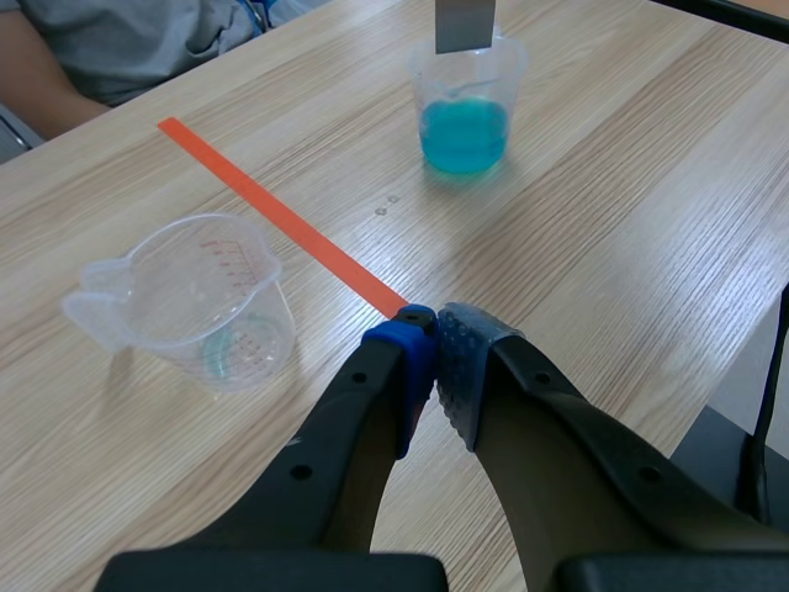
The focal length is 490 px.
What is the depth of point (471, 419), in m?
0.094
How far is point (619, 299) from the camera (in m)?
0.352
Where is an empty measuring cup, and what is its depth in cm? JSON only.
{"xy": [196, 304], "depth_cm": 34.0}
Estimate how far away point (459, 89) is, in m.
0.357
